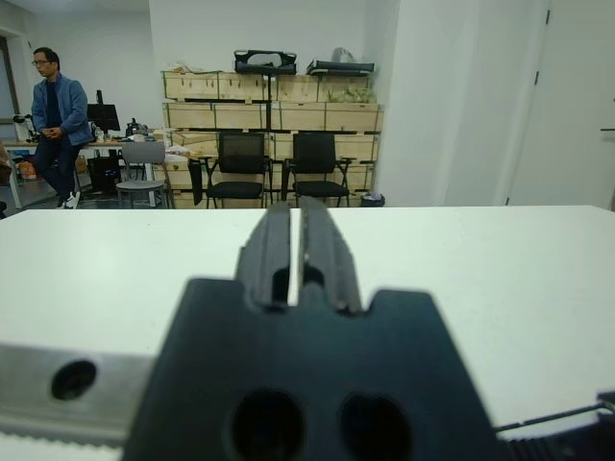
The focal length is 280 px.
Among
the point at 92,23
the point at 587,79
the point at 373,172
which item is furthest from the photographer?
the point at 92,23

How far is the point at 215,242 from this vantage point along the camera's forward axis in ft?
1.59

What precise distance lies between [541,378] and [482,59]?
9.085 feet

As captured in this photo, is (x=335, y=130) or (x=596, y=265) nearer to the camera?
(x=596, y=265)

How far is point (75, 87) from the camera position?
245.2cm

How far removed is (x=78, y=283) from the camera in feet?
1.15

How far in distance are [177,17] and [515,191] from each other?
3.47 meters

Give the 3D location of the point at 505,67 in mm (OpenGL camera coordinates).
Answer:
(1679, 1284, -2176)

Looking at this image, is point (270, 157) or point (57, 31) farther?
point (57, 31)

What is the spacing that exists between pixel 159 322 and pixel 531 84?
9.960 ft

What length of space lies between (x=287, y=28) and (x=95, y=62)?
8.274 ft

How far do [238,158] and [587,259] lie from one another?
2.35 m

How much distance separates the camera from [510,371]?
0.22 metres

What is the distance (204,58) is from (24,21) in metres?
2.68

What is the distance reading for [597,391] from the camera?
7.94 inches

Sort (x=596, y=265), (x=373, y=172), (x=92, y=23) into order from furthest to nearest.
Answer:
(x=92, y=23) → (x=373, y=172) → (x=596, y=265)

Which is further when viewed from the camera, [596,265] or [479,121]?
[479,121]

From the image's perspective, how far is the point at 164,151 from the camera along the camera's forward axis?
2408mm

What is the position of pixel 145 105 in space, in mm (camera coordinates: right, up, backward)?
(-1881, 1647, -3670)

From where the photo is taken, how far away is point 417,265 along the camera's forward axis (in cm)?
40.7

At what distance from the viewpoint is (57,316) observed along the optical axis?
288 mm

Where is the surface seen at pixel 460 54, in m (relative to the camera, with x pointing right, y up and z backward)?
(1.336, 1.398, -2.207)

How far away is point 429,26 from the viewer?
2173 millimetres
